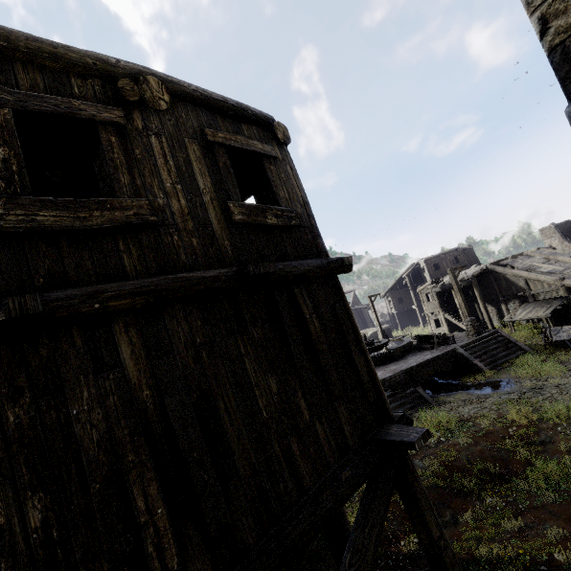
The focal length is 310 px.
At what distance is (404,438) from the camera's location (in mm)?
4241

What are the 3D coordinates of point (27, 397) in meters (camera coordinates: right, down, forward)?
(-1.89, 0.82, 2.20)

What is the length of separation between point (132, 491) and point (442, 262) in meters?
43.5

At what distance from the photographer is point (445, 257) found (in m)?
40.0

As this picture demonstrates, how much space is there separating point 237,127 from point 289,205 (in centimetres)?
145

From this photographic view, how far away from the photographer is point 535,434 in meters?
10.8

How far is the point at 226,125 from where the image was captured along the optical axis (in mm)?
4722

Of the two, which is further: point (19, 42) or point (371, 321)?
point (371, 321)

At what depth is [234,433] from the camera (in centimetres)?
312

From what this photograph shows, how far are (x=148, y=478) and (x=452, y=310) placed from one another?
112 ft

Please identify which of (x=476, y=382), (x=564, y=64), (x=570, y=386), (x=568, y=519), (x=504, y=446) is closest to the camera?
(x=564, y=64)

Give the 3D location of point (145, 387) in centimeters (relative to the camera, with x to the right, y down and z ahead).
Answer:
(-126, 92, 272)

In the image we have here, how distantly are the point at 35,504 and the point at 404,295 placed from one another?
47.0 m

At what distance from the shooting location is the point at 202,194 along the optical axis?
394cm

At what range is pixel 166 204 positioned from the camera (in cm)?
355

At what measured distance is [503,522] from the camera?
777 cm

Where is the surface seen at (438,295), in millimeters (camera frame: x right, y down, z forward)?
(15417, 1023, 31240)

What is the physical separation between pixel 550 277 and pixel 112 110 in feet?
98.7

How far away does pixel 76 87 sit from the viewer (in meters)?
3.33

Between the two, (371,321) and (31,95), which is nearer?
(31,95)

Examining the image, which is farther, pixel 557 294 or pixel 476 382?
pixel 557 294

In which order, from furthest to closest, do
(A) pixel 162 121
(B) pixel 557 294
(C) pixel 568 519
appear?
(B) pixel 557 294, (C) pixel 568 519, (A) pixel 162 121

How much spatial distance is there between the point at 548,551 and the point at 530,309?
71.9 feet
